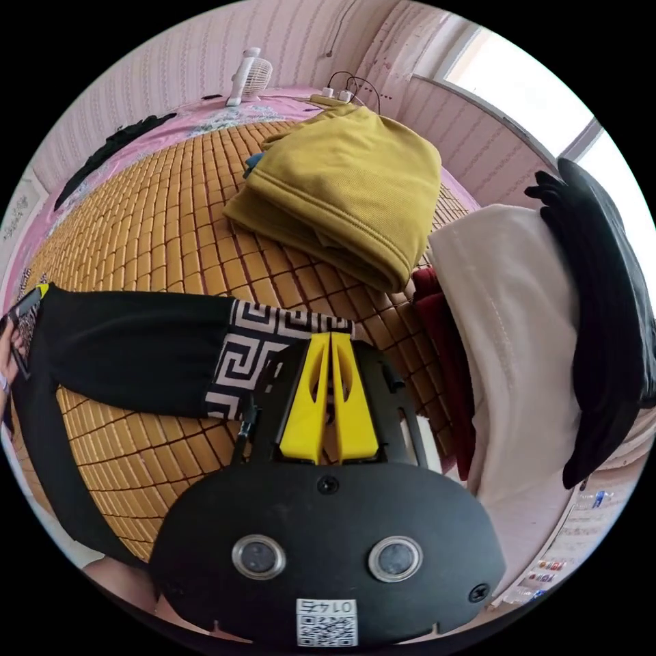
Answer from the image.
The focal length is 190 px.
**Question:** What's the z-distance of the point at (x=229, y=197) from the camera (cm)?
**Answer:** ~22.2 cm

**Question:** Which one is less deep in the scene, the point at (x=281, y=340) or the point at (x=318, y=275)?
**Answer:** the point at (x=281, y=340)

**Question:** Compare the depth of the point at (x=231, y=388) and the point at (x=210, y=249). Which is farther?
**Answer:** the point at (x=210, y=249)

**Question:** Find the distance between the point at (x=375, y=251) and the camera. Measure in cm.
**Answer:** ~18.2 cm

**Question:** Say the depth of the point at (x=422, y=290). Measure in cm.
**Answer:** ~19.1 cm

